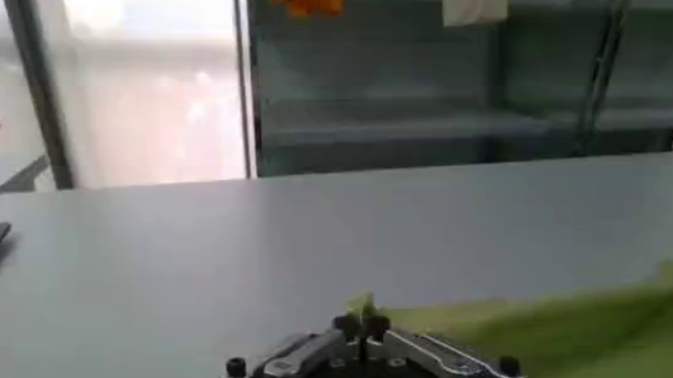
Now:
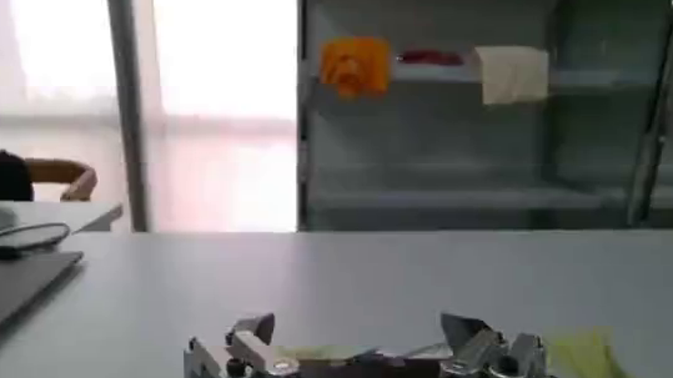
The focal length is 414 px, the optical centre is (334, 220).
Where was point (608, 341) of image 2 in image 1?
[629, 282]
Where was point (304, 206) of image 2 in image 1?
[258, 144]
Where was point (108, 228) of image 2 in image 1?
[31, 187]
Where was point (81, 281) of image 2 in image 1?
[14, 259]
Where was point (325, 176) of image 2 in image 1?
[273, 109]
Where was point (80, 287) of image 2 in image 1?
[13, 267]
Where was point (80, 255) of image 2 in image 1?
[7, 226]
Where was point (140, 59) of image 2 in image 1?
out of view
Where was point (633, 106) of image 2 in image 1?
[588, 27]
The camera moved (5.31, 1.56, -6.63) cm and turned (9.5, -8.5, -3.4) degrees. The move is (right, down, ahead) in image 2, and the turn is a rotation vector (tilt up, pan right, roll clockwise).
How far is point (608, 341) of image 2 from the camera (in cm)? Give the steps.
Match in image 1: (629, 282)
Lens distortion: small
Without the rotation = (629, 282) rotated by (-9.5, 8.5, 3.4) degrees = (744, 392)
Disparity in x = 744 - 608 = 136 px
Pixels from centre = 744 - 334 = 410 px
Depth = (focal length × move right - pixels from centre × move ahead) / disparity = (414 × 5.31 - 410 × (-6.63)) / 136 = (2198.34 - (-2718.3)) / 136 = 4916.64 / 136 = 36.2 cm
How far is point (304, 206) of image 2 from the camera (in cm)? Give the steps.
Match in image 1: (258, 144)
Lens distortion: small
Without the rotation = (258, 144) rotated by (-9.5, 8.5, 3.4) degrees = (324, 212)
Disparity in x = 324 - 304 = 20 px
Pixels from centre = 324 - 334 = -10 px
Depth = (focal length × move right - pixels from centre × move ahead) / disparity = (414 × 5.31 - (-10) × (-6.63)) / 20 = (2198.34 - 66.3) / 20 = 2132.04 / 20 = 106.6 cm
